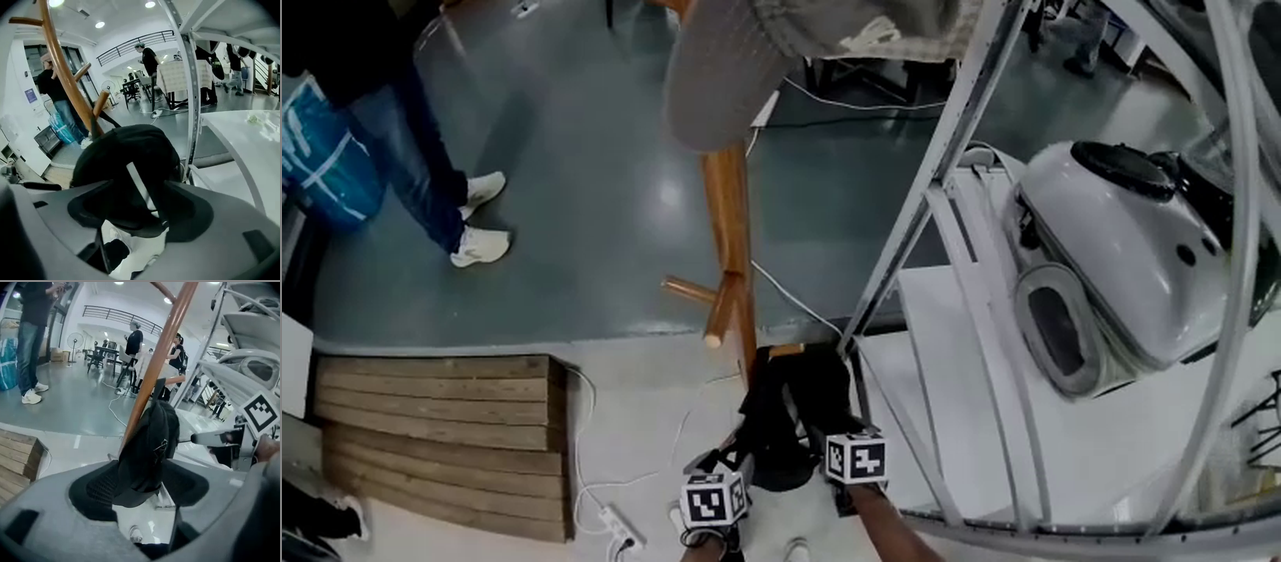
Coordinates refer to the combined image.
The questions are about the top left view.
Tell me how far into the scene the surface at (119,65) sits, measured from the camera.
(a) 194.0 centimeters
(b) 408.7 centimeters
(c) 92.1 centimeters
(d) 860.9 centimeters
b
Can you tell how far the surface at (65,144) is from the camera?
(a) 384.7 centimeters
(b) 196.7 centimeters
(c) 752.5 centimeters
b
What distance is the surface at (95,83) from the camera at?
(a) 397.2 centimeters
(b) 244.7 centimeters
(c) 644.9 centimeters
a
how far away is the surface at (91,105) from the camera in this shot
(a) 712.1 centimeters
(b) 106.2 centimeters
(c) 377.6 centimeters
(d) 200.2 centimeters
c
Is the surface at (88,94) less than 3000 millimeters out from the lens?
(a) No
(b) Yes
a
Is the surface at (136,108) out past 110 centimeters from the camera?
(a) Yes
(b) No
a
